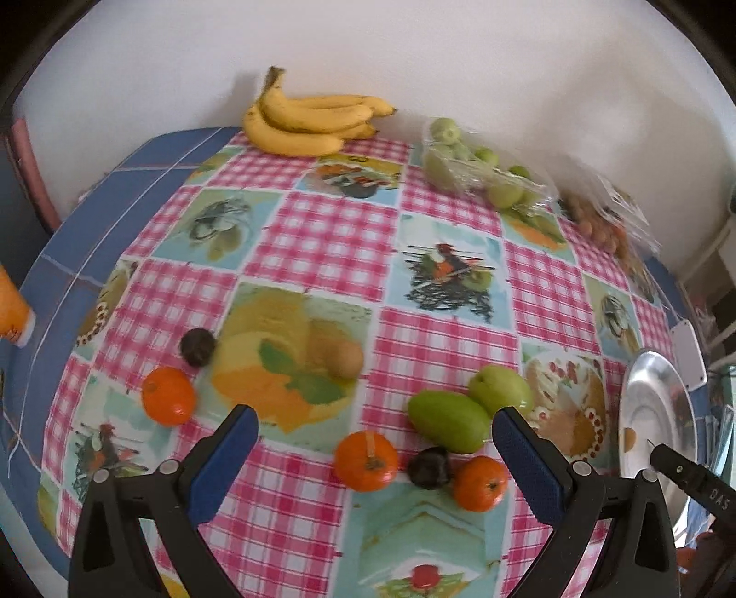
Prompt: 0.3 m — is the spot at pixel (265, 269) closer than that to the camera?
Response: Yes.

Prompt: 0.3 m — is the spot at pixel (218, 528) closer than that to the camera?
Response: Yes.

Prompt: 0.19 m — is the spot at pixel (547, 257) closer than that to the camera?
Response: No.

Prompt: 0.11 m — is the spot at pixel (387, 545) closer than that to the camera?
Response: No.

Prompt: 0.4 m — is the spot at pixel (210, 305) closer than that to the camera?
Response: Yes.

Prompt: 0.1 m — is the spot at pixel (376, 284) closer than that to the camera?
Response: No.

